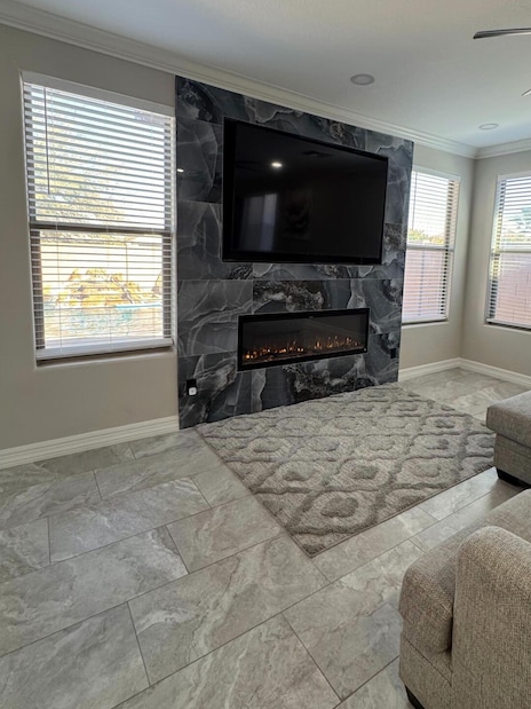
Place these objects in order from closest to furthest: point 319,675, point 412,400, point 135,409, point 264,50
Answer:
point 319,675, point 264,50, point 135,409, point 412,400

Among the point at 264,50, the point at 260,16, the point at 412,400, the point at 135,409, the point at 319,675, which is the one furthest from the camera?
the point at 412,400

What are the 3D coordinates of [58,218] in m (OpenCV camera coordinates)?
(-1.33, -0.91, 2.60)

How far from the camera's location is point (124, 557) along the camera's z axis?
2022mm

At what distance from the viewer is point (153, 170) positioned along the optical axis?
278 centimetres

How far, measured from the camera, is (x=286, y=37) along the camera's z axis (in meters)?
2.22

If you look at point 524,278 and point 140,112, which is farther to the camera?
point 524,278

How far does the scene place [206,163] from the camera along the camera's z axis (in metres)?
2.87

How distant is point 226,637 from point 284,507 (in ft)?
2.44

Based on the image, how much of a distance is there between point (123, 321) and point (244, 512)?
1582mm

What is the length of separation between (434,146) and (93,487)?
448 cm

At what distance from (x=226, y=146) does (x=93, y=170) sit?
0.97m

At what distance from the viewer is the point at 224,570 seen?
75.4 inches

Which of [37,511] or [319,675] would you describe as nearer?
[319,675]

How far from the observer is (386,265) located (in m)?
4.02

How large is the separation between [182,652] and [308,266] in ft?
9.20

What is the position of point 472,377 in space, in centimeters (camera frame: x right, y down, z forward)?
(246, 24, 454)

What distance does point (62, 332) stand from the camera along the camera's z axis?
2.80 meters

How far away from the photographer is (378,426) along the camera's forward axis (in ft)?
10.7

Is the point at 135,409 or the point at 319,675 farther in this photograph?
the point at 135,409

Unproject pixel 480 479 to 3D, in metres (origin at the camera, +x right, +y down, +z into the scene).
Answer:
(1.38, 0.77, 2.53)

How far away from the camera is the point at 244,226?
314cm

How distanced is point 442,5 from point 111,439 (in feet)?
11.1
